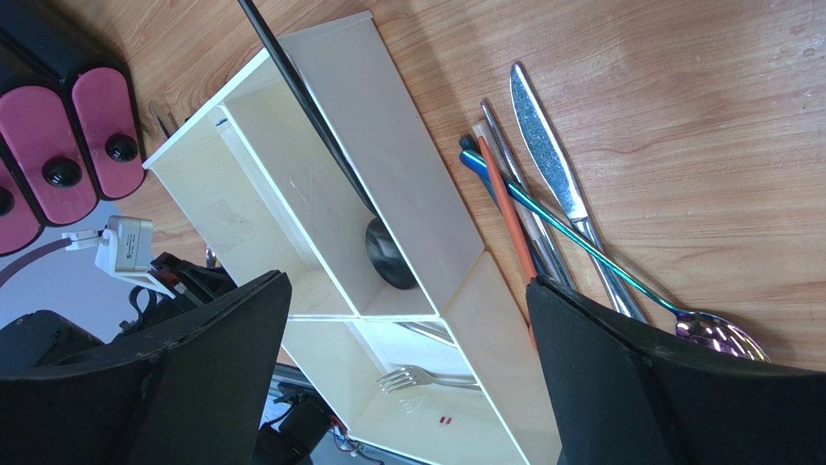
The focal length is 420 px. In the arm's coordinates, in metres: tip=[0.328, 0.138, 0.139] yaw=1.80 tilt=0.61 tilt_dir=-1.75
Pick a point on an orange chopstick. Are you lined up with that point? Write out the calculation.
Orange chopstick: pixel (504, 203)
Where the gripper would land if lowered straight down: (525, 147)
Gap right in the picture: about -0.003 m
Gap up in the picture: about -0.032 m
Picture right, in the arm's axes = (cos(yaw), sin(yaw)) = (cos(1.80), sin(1.80)) = (-0.227, 0.974)
Picture up, in the arm's axes = (-sin(yaw), cos(yaw)) = (-0.974, -0.227)
Move = gap right * picture right + gap up * picture up = -0.003 * (-0.227, 0.974) + (-0.032) * (-0.974, -0.227) = (0.032, 0.004) m
New position = tip + move = (0.328, 0.138) + (0.032, 0.004) = (0.360, 0.142) m
Distance to move = sqrt(0.032^2 + 0.004^2) = 0.032 m
Lined up (within 0.02 m)? 0.032 >= 0.02, so no
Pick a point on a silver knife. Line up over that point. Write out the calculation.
Silver knife: pixel (548, 155)
Where the gripper would land if lowered straight down: (525, 147)
Gap right in the picture: about 0.013 m
Gap up in the picture: about -0.002 m
Picture right, in the arm's axes = (cos(yaw), sin(yaw)) = (cos(1.80), sin(1.80)) = (-0.227, 0.974)
Picture up, in the arm's axes = (-sin(yaw), cos(yaw)) = (-0.974, -0.227)
Move = gap right * picture right + gap up * picture up = 0.013 * (-0.227, 0.974) + (-0.002) * (-0.974, -0.227) = (-0.001, 0.013) m
New position = tip + move = (0.328, 0.138) + (-0.001, 0.013) = (0.327, 0.151) m
Distance to move = sqrt((-0.001)^2 + 0.013^2) = 0.013 m
Already lined up (within 0.02 m)? 0.013 < 0.02, so yes
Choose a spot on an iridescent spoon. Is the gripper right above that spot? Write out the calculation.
Iridescent spoon: pixel (712, 330)
Where the gripper would land if lowered straight down: (525, 147)
Gap right in the picture: about 0.119 m
Gap up in the picture: about -0.075 m
Picture right, in the arm's axes = (cos(yaw), sin(yaw)) = (cos(1.80), sin(1.80)) = (-0.227, 0.974)
Picture up, in the arm's axes = (-sin(yaw), cos(yaw)) = (-0.974, -0.227)
Move = gap right * picture right + gap up * picture up = 0.119 * (-0.227, 0.974) + (-0.075) * (-0.974, -0.227) = (0.046, 0.133) m
New position = tip + move = (0.328, 0.138) + (0.046, 0.133) = (0.374, 0.271) m
Distance to move = sqrt(0.046^2 + 0.133^2) = 0.141 m
Lined up (within 0.02 m)? 0.141 >= 0.02, so no
